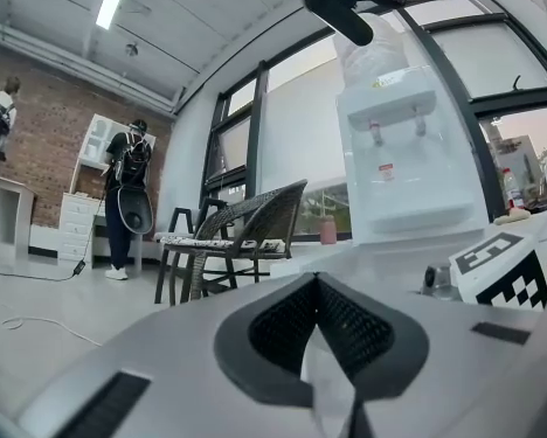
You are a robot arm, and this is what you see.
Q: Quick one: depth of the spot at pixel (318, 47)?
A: 125.3 cm
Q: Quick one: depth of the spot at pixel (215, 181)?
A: 198.0 cm
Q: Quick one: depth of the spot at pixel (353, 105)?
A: 37.9 cm
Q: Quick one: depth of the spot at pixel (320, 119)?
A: 118.3 cm
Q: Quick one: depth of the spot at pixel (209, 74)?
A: 193.1 cm
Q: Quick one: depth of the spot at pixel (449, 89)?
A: 50.7 cm
